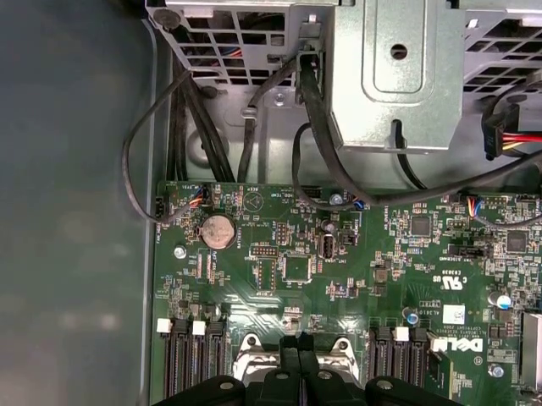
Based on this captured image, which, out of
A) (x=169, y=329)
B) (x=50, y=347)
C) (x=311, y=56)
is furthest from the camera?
(x=169, y=329)

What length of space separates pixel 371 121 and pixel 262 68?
0.088 metres

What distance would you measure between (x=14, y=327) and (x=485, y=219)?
0.770 ft

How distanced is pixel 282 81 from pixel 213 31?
2.59 inches

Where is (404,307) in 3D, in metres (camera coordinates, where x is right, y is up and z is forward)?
(0.082, -0.061, 0.203)

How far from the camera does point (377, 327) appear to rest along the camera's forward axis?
201mm

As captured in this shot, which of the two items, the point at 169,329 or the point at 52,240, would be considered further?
the point at 169,329

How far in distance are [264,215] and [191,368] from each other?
0.104m

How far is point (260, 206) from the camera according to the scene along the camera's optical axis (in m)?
0.206

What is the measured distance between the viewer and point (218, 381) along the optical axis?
0.109m

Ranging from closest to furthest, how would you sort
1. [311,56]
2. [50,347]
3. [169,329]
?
1. [50,347]
2. [311,56]
3. [169,329]

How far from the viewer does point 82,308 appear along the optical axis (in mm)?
140

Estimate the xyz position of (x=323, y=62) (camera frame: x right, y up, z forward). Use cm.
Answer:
(2.3, 6.2, 14.1)

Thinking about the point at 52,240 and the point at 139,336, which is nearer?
the point at 52,240

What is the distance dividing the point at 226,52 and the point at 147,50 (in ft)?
0.180

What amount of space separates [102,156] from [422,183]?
178mm

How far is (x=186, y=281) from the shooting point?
0.680 feet

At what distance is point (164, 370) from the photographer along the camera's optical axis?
203 mm

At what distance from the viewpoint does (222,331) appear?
194 mm

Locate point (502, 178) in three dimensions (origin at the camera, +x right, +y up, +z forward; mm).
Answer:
(148, 19, 212)

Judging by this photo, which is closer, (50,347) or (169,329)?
(50,347)

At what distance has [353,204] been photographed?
0.184 meters

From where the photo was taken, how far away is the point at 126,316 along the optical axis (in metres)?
0.180
